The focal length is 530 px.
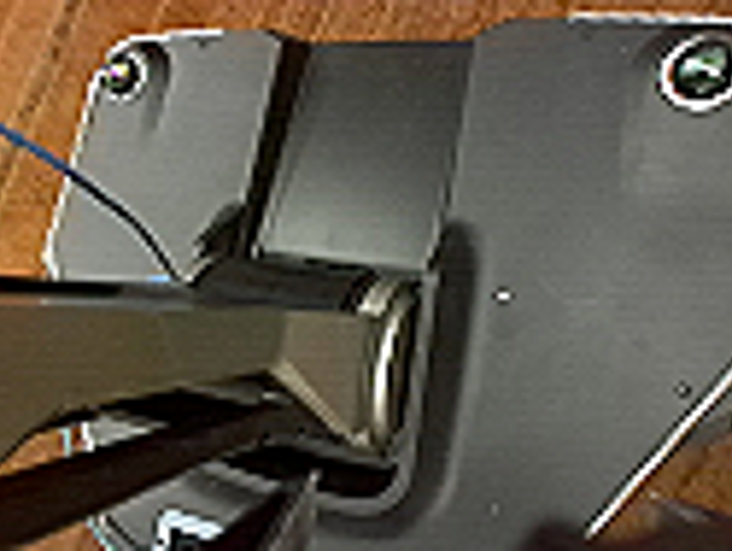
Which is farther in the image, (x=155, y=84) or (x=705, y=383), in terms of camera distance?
(x=155, y=84)

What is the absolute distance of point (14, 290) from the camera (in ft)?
0.660

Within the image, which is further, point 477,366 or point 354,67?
point 354,67

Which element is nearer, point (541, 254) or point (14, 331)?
point (14, 331)

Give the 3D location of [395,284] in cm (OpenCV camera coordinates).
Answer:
(2.0, 0.6, 36.0)

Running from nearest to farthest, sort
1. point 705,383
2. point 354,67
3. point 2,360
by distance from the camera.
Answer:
point 2,360, point 705,383, point 354,67

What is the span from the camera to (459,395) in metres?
0.386

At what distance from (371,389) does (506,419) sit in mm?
110

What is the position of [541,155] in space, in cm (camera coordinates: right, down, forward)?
(13.7, -9.4, 40.2)

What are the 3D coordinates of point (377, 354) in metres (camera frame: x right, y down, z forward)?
(0.008, 0.050, 0.337)

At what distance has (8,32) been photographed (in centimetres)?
105.8

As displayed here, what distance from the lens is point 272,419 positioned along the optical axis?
10.84 inches

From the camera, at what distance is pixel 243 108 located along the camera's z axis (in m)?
0.511

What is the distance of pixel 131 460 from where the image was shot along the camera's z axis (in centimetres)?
20.3

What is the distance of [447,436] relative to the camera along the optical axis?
383 mm

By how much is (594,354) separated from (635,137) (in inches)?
6.52

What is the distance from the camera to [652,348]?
35.6cm

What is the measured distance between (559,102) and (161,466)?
36.6cm

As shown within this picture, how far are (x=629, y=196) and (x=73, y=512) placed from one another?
378mm

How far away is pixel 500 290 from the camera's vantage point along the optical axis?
39.3cm

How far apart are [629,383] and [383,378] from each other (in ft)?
0.571

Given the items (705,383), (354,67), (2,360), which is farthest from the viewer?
(354,67)

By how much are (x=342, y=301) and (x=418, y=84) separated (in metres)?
0.234
